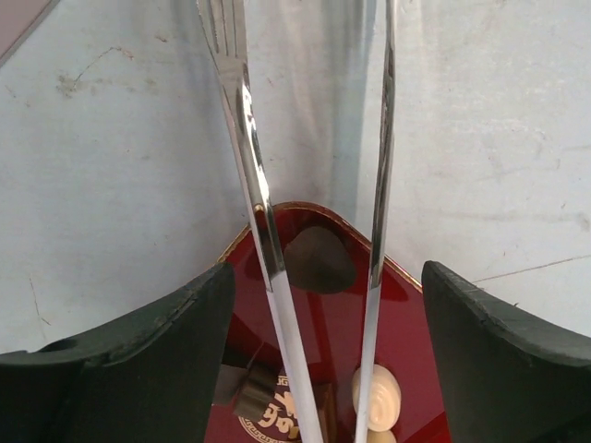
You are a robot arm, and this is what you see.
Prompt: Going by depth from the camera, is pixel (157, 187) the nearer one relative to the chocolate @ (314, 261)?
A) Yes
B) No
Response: B) No

